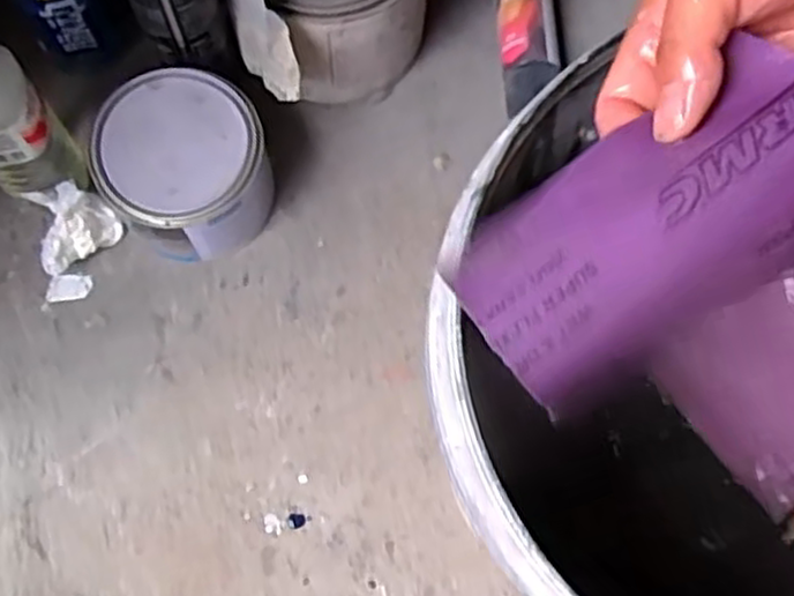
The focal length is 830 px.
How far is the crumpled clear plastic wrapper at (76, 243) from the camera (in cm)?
67.8
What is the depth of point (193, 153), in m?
0.63
